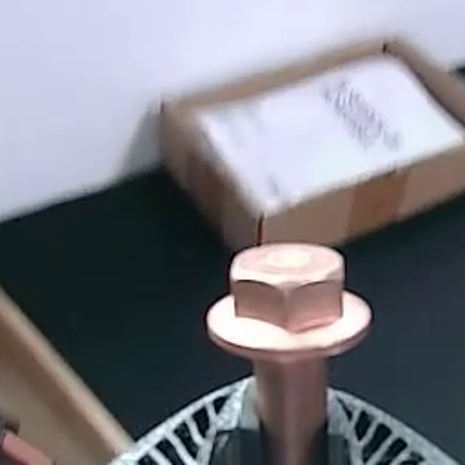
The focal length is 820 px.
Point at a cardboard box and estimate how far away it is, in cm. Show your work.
Location: (335, 217)
Edges: (311, 58), (366, 233)
Span in the image = √((366 − 311)² + (233 − 58)²) = 183 px
Actual span ≈ 11.1 cm
Distance = focal length × actual span / span in the image = 820 × 11.1 / 183 = 49.7 cm
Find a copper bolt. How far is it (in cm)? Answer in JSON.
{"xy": [289, 316], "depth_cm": 11.0}
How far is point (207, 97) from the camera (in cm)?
46.1
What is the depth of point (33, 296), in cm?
41.8
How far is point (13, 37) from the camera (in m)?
0.390
